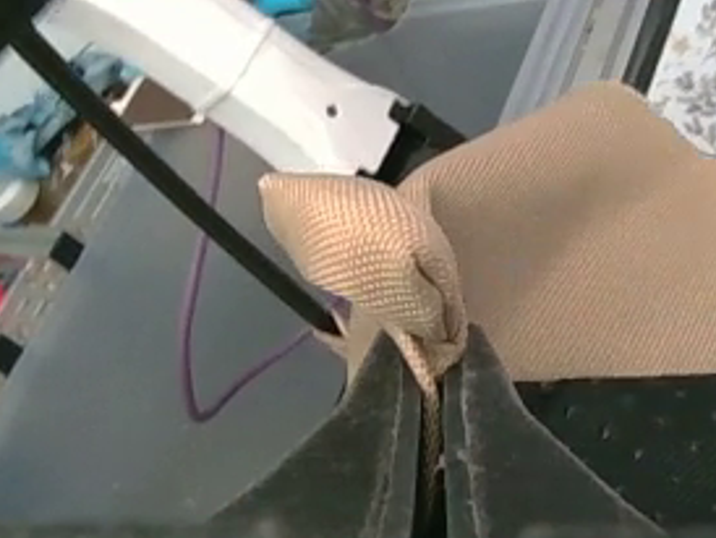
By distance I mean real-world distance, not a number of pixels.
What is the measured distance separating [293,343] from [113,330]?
206 millimetres

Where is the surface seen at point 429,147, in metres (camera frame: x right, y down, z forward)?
(0.039, -0.066, 0.551)

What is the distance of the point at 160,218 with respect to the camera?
926 mm

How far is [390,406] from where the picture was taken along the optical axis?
109 mm

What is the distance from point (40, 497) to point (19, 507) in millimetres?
21

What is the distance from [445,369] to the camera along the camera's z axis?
0.124 m

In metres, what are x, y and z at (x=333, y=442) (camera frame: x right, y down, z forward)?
(-0.002, 0.016, 0.099)

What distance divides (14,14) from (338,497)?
122mm

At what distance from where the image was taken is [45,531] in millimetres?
36

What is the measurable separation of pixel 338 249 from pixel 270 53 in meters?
0.418

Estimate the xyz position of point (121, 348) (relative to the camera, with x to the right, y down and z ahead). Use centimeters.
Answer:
(-18.9, 6.3, 85.0)

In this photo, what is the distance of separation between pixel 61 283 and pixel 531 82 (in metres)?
0.473

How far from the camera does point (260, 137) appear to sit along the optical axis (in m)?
0.539

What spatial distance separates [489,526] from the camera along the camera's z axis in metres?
0.078

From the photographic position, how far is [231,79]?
51.4 cm

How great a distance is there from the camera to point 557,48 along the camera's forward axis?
751 mm

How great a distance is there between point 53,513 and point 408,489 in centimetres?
74.9

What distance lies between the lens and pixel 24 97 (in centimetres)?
246.8
